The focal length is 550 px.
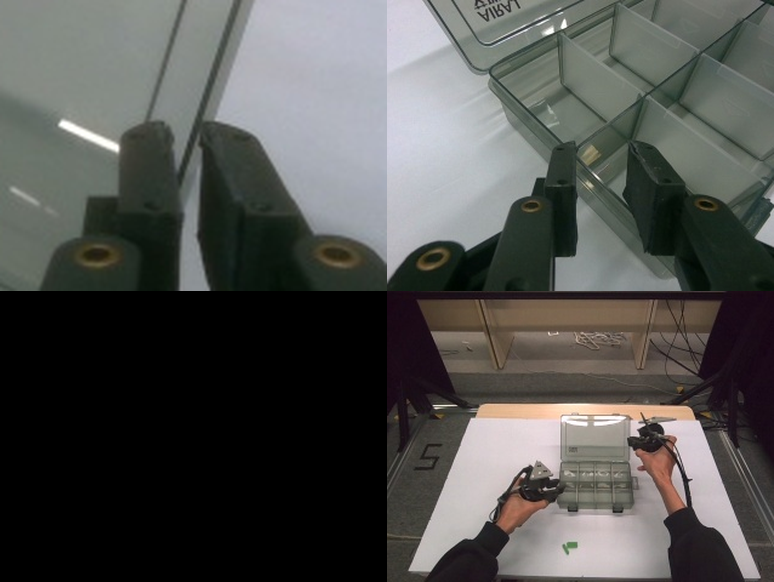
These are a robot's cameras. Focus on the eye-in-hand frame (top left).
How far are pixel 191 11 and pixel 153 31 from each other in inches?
0.76

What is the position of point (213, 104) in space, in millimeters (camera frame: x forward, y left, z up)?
(208, -7, 15)

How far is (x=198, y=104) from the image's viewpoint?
20.8 cm

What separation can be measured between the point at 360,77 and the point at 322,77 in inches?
0.56

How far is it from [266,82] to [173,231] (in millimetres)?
143

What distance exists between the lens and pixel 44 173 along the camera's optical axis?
0.190 meters

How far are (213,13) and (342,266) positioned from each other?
0.177 meters

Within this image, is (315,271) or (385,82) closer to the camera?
(315,271)

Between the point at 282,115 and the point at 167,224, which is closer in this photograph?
the point at 167,224

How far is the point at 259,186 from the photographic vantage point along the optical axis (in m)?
0.086

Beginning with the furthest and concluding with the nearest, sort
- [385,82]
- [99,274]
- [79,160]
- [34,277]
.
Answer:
1. [385,82]
2. [79,160]
3. [34,277]
4. [99,274]

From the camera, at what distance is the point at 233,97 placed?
0.689 feet

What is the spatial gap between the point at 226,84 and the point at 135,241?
14.1cm

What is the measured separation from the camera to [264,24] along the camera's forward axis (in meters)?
0.230

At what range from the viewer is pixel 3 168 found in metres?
0.190

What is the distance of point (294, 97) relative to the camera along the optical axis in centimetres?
21.0

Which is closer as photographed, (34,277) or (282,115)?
(34,277)

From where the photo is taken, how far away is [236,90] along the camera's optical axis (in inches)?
8.34

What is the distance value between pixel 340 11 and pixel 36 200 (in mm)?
145

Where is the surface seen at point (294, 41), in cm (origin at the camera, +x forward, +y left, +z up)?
(22.5, -4.0, 4.2)

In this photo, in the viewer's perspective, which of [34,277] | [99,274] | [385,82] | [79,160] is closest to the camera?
[99,274]

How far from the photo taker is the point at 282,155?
19.7cm

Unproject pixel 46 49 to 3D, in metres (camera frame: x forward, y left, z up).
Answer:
(0.220, 0.061, 0.040)
